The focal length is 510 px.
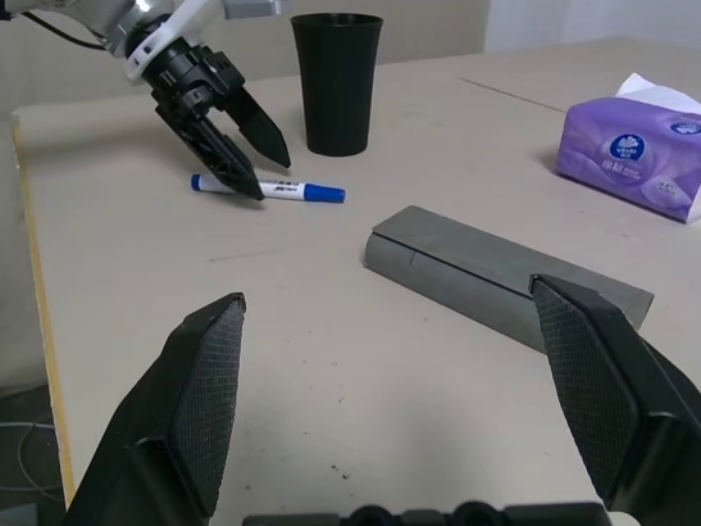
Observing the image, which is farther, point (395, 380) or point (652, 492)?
point (395, 380)

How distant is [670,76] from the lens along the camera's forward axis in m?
0.801

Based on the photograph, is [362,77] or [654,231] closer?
[654,231]

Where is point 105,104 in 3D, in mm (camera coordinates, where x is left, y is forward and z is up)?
(305, 630, 197)

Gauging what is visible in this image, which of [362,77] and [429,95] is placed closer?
[362,77]

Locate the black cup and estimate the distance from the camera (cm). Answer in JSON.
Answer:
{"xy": [335, 84], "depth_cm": 46.3}

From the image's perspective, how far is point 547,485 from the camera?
0.203 meters

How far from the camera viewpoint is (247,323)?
28.7 cm

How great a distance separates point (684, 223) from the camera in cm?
38.8

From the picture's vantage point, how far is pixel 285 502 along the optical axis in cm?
19.6

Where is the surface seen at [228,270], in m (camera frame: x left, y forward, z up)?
(0.080, 0.332, -0.005)

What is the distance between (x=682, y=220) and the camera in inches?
15.28

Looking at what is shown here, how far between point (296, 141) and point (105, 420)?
1.207 feet

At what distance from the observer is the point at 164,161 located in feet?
1.592

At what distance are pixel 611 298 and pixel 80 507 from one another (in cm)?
25.9

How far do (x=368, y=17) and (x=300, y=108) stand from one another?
0.560ft

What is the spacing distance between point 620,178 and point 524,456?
29.2cm

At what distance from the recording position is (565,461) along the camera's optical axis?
0.696 feet
